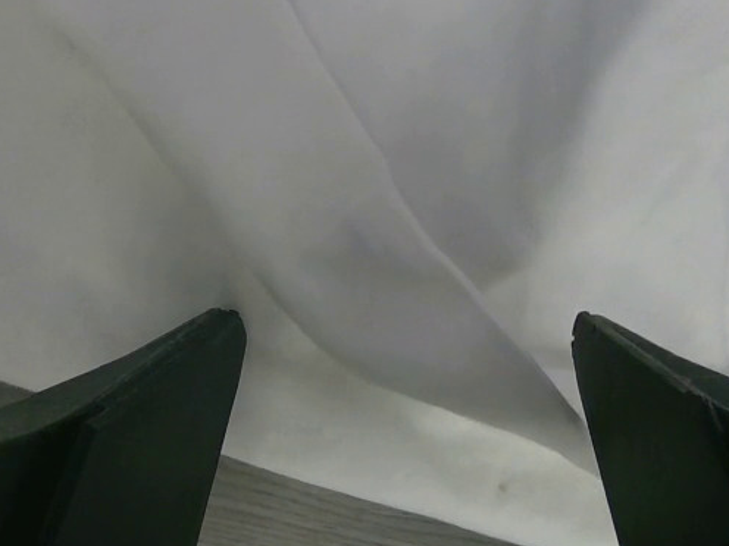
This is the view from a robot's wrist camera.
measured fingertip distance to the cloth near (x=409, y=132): 54 mm.
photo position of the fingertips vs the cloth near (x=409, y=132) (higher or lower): Lower.
